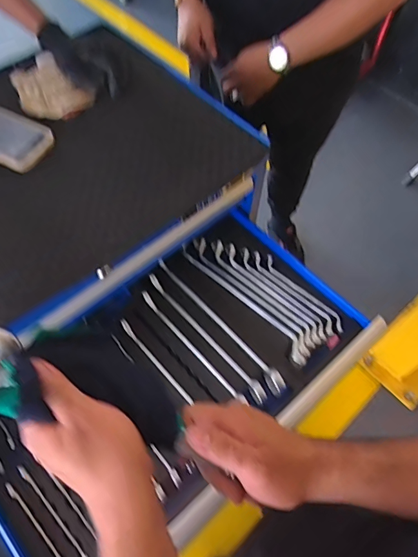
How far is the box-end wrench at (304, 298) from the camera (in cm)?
74.9
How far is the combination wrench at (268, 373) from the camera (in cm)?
70.1
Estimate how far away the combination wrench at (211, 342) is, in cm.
69.2
